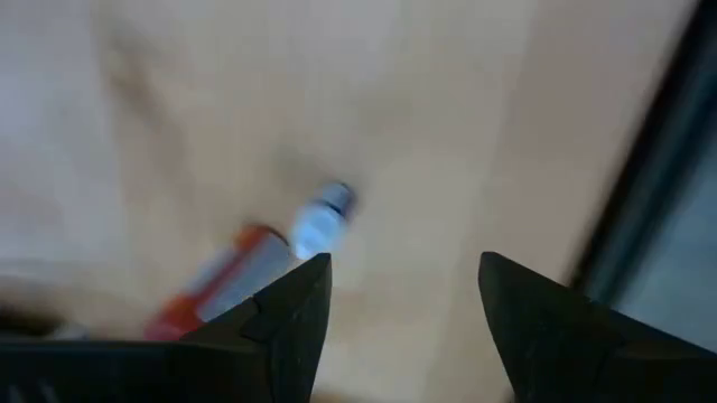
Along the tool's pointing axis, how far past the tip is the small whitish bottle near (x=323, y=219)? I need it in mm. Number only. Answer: 44
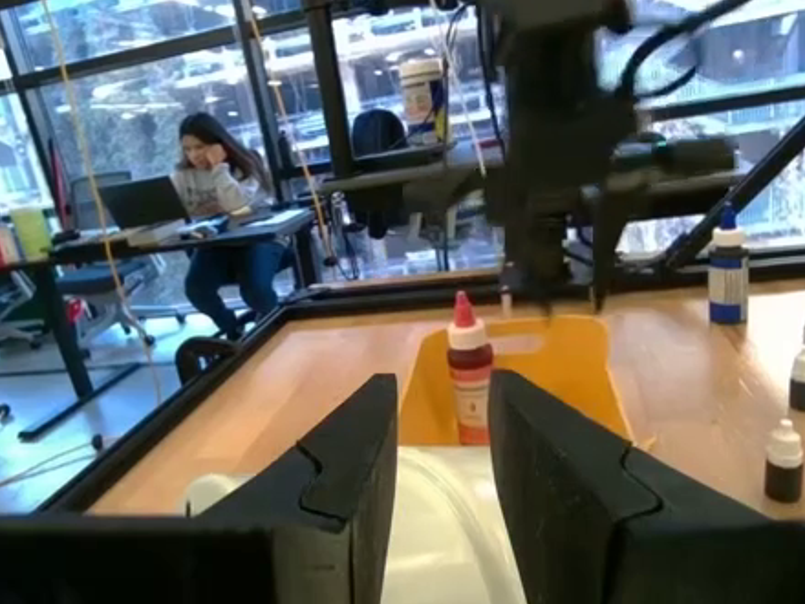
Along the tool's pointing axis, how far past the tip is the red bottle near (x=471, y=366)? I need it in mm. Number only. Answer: 307
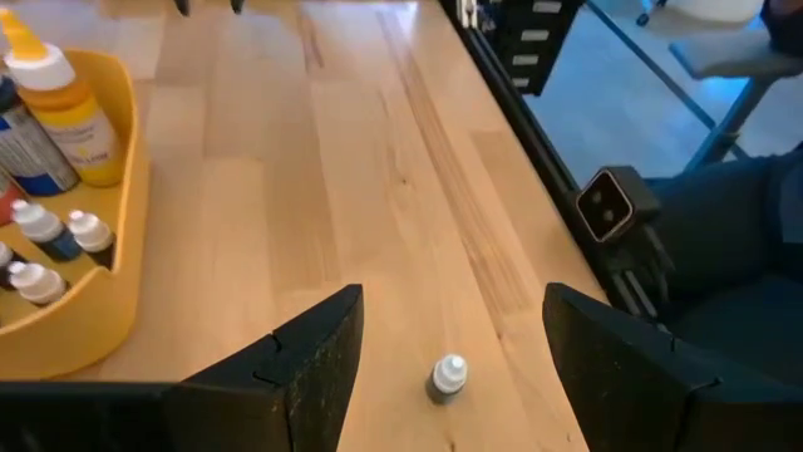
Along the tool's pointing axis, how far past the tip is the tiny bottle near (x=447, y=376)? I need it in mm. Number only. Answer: 89
